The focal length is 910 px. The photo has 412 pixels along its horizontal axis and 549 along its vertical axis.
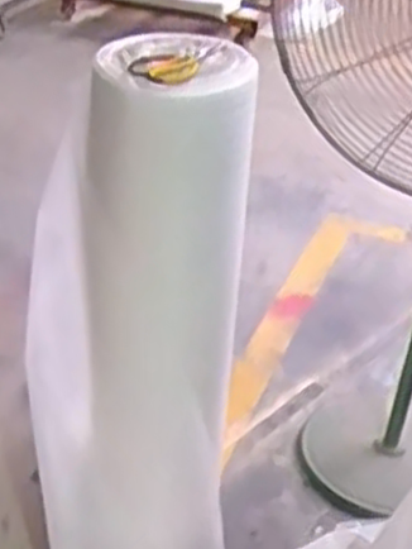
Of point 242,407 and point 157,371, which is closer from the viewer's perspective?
point 157,371

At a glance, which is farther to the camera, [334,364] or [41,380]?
[334,364]

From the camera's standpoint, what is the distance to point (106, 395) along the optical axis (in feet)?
6.204

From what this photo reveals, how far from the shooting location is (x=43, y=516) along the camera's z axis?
2035 mm

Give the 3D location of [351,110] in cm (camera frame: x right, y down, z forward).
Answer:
(26.5, -29.8, 171.0)

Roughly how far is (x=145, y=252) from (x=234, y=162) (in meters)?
0.240

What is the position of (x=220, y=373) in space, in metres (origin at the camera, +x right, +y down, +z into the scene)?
(0.029, 0.205, 1.869)

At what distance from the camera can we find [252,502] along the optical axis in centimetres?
213.4

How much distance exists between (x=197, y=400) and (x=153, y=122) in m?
0.629

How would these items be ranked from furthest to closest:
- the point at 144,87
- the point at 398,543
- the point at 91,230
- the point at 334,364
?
the point at 334,364, the point at 91,230, the point at 144,87, the point at 398,543

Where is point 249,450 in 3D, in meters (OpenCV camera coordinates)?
(0.113, 0.459, 2.351)

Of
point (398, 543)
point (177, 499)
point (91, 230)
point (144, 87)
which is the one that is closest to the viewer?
point (398, 543)

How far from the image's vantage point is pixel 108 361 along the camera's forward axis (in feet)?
6.104

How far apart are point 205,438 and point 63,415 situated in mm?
316

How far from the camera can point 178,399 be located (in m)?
1.864

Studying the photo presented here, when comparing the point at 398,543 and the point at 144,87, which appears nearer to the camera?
the point at 398,543

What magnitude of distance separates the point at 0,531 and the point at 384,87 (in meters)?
1.251

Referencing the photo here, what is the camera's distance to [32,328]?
6.261 feet

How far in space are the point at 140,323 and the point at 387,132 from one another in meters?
0.586

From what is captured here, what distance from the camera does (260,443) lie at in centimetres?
237.6

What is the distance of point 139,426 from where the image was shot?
1.896m

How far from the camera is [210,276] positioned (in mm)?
1738

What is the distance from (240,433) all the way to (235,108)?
3.676 ft
